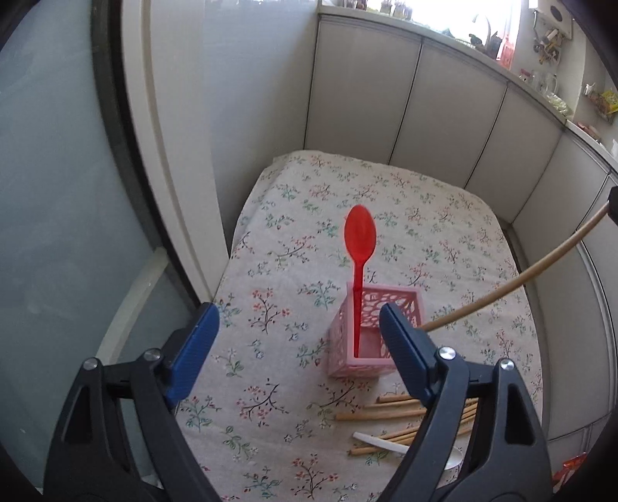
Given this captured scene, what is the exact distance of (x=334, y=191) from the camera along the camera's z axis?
1.528ft

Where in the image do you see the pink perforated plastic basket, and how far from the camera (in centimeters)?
(370, 336), 26.9 centimeters

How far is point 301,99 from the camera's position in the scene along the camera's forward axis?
775 millimetres

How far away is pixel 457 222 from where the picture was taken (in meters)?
0.453

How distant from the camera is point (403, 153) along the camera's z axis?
0.898 metres

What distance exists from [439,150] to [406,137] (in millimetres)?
156

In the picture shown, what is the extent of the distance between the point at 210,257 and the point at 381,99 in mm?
879

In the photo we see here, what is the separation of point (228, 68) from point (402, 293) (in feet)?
1.426

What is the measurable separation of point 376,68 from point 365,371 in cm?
94.2

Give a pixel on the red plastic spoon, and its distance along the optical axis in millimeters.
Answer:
[360, 247], 184 millimeters

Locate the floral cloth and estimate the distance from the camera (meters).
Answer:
(293, 216), 0.405 meters

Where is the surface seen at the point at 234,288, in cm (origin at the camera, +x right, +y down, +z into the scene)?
(-8.0, 5.7, 28.9)

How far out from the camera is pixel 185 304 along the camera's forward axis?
0.240m

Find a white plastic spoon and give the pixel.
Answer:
(381, 440)

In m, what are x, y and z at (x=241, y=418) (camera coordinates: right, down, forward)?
(-0.060, 0.185, 0.195)

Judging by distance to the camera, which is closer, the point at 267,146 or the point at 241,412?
the point at 241,412

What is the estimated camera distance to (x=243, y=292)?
29.2 centimetres

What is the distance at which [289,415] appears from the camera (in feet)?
0.667

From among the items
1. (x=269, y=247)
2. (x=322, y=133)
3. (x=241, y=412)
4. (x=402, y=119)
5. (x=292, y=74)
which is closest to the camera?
(x=241, y=412)

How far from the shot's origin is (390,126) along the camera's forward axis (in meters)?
0.835

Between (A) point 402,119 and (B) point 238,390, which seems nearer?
(B) point 238,390
